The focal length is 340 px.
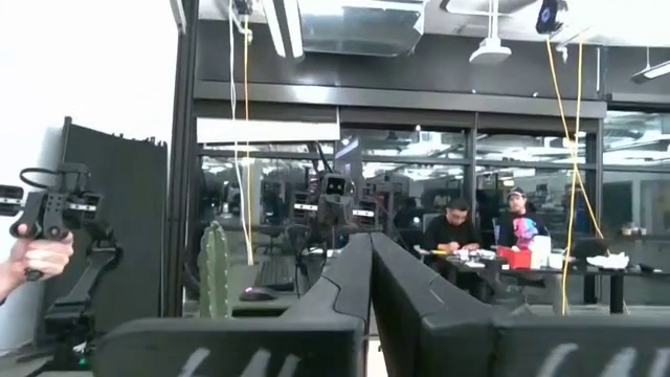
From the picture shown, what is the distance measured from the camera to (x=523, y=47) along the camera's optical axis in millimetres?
3989

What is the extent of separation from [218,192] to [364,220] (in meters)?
3.56

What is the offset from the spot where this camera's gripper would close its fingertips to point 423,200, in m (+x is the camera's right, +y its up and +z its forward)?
(0.969, -0.116, 4.013)

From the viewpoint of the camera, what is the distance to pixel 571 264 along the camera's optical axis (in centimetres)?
258.9

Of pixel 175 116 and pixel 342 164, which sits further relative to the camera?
pixel 342 164

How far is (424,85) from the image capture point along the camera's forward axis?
3.94 metres

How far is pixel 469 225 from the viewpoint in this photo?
10.903 ft

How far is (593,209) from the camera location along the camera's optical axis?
402.7 cm

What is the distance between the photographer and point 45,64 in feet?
8.33

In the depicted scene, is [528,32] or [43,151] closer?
[43,151]

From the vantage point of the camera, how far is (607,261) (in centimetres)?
259.7

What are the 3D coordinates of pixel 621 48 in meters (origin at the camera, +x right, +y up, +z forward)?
(3.296, 1.665, 3.980)

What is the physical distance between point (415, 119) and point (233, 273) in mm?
3140

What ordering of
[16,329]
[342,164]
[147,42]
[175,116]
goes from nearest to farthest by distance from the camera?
[175,116]
[342,164]
[16,329]
[147,42]

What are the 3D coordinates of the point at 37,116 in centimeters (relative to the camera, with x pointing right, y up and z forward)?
(-224.3, 53.3, 246.5)

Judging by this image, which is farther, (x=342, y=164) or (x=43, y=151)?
(x=43, y=151)

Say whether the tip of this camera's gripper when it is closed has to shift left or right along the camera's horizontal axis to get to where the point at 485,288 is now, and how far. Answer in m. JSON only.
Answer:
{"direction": "right", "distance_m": 1.255}

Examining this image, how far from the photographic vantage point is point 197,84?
12.586ft

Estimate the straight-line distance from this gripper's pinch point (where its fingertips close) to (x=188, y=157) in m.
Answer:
0.82

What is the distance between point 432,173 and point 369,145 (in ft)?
2.81

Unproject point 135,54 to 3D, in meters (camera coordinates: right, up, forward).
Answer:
(-2.089, 1.355, 3.391)

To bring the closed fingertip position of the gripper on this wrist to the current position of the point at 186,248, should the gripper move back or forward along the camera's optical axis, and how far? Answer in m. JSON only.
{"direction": "forward", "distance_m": 0.715}

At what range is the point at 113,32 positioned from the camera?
3143 mm

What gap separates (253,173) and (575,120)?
12.714ft

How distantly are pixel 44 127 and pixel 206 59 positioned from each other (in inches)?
71.28

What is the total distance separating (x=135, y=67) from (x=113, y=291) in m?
2.17

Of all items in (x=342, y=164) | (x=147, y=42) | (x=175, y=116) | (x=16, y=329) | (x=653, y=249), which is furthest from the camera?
(x=653, y=249)
